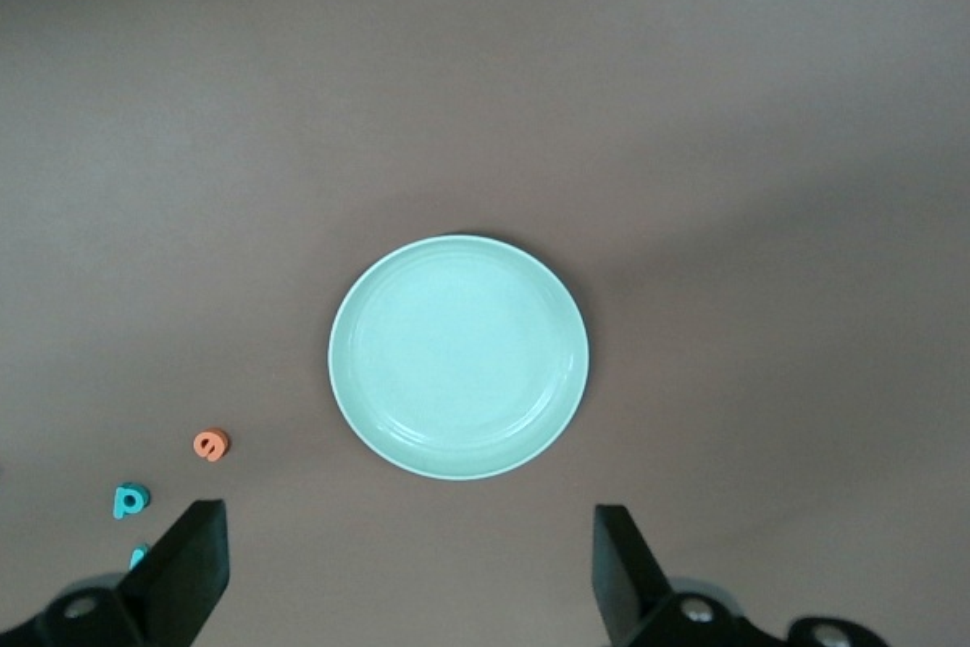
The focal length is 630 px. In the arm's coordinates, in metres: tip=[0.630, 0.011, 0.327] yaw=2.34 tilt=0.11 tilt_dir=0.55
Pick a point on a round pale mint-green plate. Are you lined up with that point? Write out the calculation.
Round pale mint-green plate: pixel (459, 355)
Going straight down, the gripper lands at: (449, 275)
Gap right in the picture: about 0.007 m
Gap up in the picture: about -0.066 m
Picture right, in the arm's axes = (cos(yaw), sin(yaw)) = (cos(2.34), sin(2.34)) = (-0.696, 0.718)
Picture up, in the arm's axes = (-sin(yaw), cos(yaw)) = (-0.718, -0.696)
Move = gap right * picture right + gap up * picture up = 0.007 * (-0.696, 0.718) + (-0.066) * (-0.718, -0.696) = (0.043, 0.051) m
Target = tip + move = (0.630, 0.011) + (0.043, 0.051) = (0.673, 0.062) m
Length of the move = sqrt(0.043^2 + 0.051^2) = 0.067 m
Lined up (within 0.02 m)? 0.067 >= 0.02, so no
